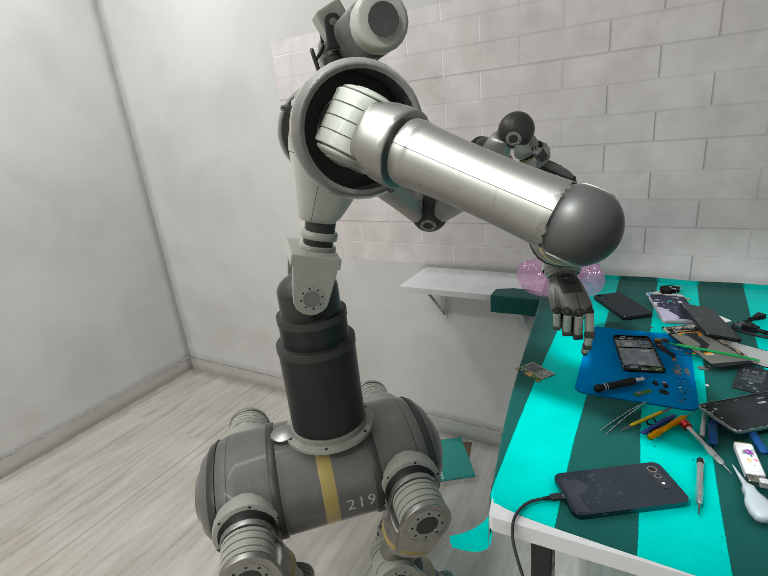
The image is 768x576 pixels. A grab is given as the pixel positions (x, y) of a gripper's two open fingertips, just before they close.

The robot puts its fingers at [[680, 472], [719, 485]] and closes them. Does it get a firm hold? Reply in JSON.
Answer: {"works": true}

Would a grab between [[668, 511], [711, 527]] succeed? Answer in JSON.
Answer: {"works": false, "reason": "misses"}

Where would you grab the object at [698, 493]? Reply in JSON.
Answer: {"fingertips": [[686, 482], [710, 488]]}

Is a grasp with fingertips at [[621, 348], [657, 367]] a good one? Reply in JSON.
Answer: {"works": false, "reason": "slips"}

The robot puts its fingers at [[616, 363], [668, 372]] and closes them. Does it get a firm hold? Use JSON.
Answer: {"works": true}

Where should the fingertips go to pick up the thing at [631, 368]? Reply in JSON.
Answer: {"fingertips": [[615, 359], [665, 362]]}

